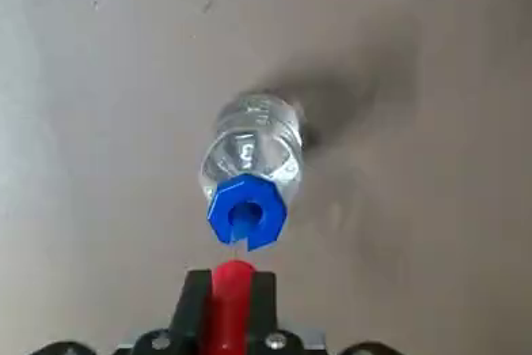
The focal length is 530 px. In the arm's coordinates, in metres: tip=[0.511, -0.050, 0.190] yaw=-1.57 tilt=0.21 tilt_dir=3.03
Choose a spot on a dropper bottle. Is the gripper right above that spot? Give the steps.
Dropper bottle: at (259, 143)
Where the gripper would land: (250, 152)
Error right in the picture ≈ 0.004 m
Error up in the picture ≈ -0.001 m
Picture right, in the arm's axes = (cos(yaw), sin(yaw)) = (cos(-1.57), sin(-1.57)) = (0.001, -1.000)
Picture up, in the arm's axes = (-sin(yaw), cos(yaw)) = (1.000, 0.001)
Move = error right × picture right + error up × picture up = 0.004 × (0.001, -1.000) + (-0.001) × (1.000, 0.001) = (-0.001, -0.004) m
New position = tip + move = (0.511, -0.050) + (-0.001, -0.004) = (0.510, -0.054) m
Distance to move = √((-0.001)² + (-0.004)²) = 0.004 m
Lined up (within 0.02 m)? 0.004 < 0.02, so yes
